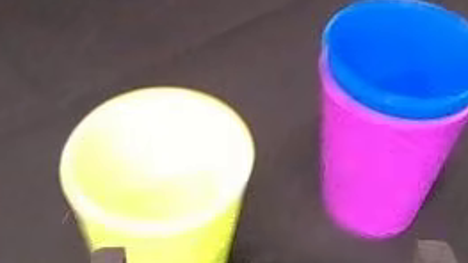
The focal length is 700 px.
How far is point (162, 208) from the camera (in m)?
0.270
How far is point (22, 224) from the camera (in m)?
0.312
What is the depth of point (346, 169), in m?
0.288
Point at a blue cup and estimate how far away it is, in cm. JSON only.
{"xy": [406, 57], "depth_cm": 30.5}
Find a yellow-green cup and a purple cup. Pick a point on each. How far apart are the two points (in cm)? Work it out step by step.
Yellow-green cup: at (157, 164), depth ≈ 26.3 cm
Purple cup: at (383, 162), depth ≈ 27.2 cm
Gap in the image plane ≈ 8.7 cm
Depth gap = 27.2 − 26.3 = 0.9 cm
Total distance = √(gap in the image plane² + depth gap²) = √(8.7² + 0.9²) = 8.7 cm
